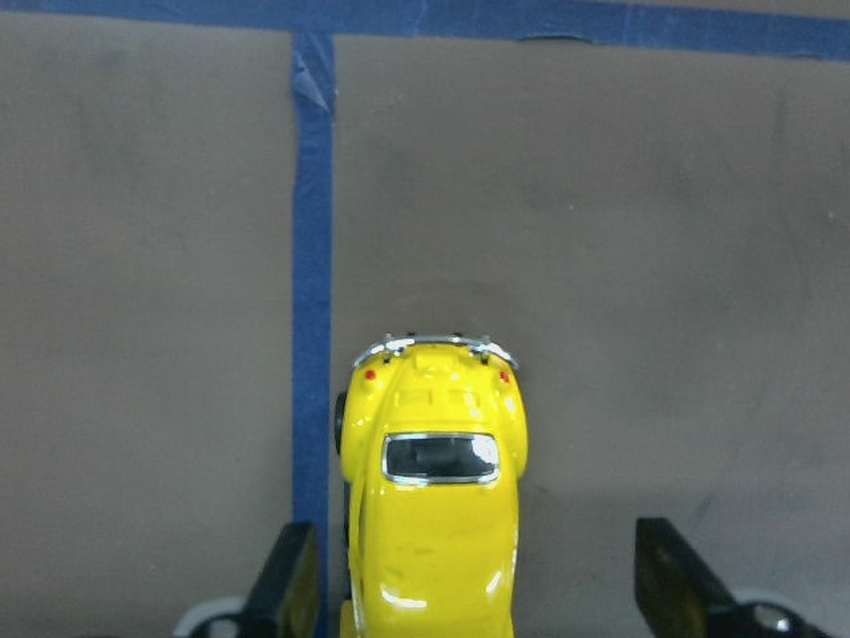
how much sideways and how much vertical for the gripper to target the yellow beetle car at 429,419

Left: 1.2 centimeters; up: 3.7 centimeters

